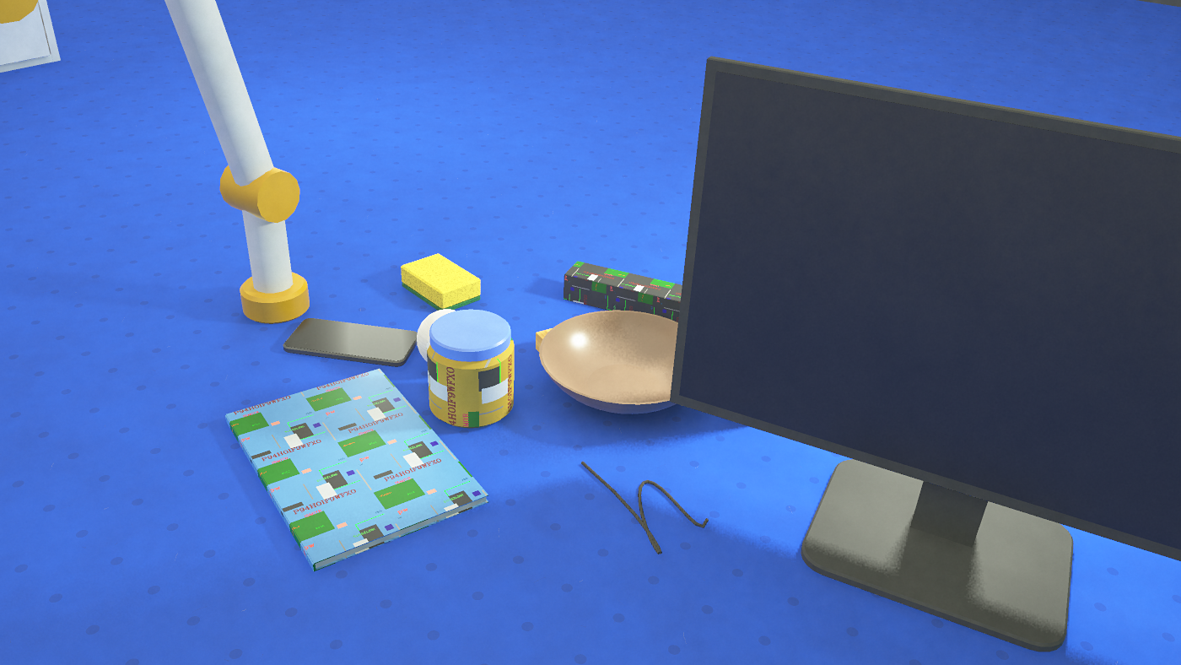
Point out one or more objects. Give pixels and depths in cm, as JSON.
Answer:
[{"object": "phone", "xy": [352, 342], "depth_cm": 111.0}, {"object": "bowl", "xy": [613, 359], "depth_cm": 111.0}]

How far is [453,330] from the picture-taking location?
38.32 inches

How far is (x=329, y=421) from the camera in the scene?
978mm

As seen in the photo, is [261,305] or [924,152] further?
[261,305]

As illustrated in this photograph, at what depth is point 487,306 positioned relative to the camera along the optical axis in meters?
1.21

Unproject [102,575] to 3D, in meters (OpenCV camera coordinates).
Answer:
(-0.405, 0.202, 0.800)

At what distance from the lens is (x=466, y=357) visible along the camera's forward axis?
0.95m

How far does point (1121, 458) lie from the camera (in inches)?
29.68

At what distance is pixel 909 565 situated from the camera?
33.04 inches

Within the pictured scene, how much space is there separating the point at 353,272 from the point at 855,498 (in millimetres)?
710

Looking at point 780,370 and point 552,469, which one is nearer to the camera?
point 780,370

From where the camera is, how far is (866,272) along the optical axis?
77.8 centimetres

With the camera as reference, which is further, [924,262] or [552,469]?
[552,469]

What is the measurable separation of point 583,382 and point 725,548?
27.9 centimetres

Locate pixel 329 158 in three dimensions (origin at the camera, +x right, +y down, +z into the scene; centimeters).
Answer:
(-43.6, -29.1, 161.1)

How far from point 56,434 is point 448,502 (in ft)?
1.35

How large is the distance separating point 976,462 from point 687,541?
0.26 metres

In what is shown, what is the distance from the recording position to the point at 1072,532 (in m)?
0.90
